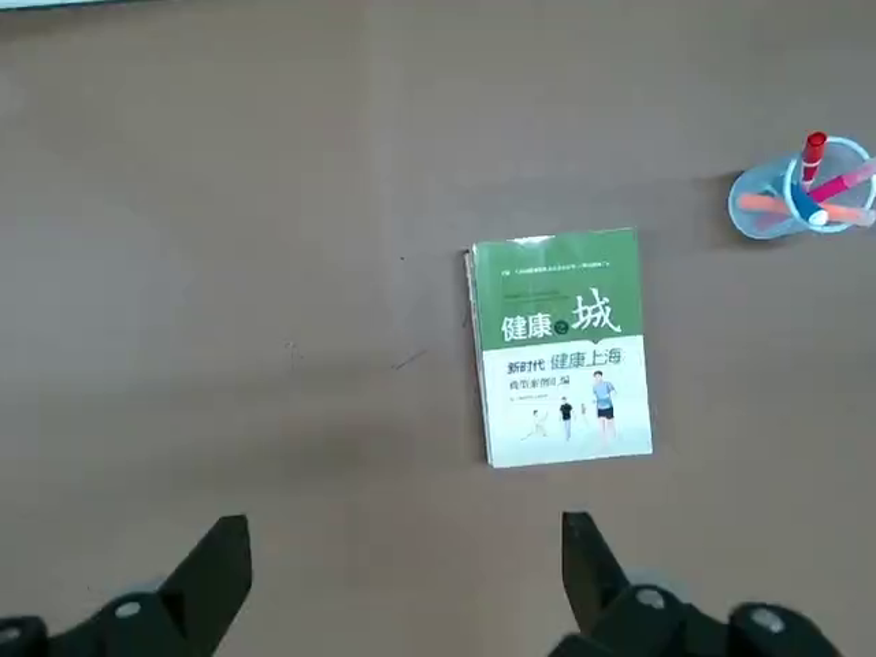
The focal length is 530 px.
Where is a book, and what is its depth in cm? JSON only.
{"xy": [555, 300], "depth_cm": 55.3}
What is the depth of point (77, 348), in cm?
58.5
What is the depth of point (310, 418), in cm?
59.7
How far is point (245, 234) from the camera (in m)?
0.583
